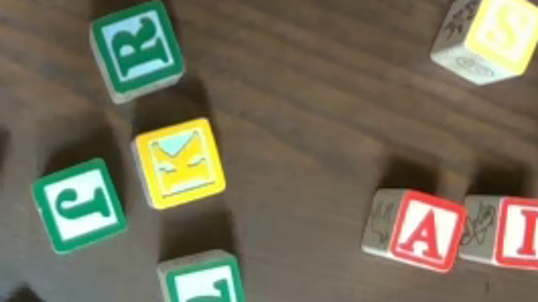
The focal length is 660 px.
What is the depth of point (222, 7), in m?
0.29
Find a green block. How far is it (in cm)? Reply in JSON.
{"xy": [76, 197], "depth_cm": 25.4}
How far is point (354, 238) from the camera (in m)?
0.30
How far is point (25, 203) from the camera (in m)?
0.28
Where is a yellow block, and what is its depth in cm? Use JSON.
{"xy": [175, 153], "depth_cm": 25.8}
